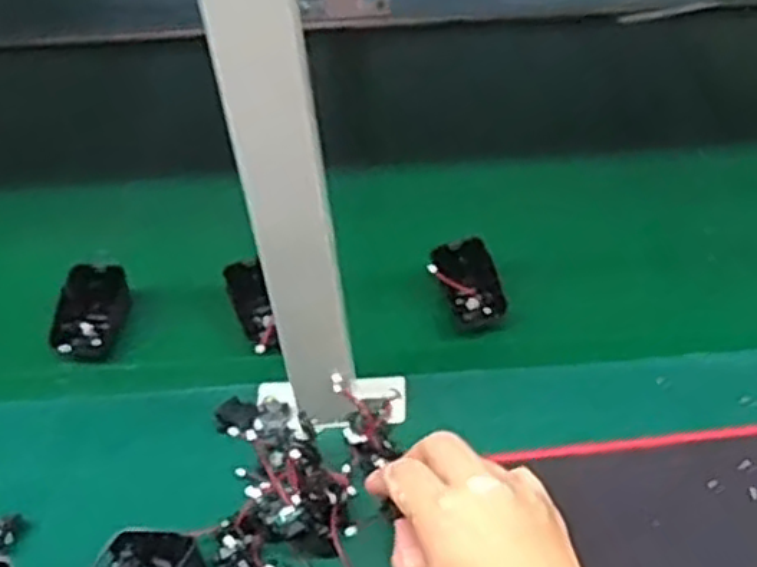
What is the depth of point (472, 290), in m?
0.671
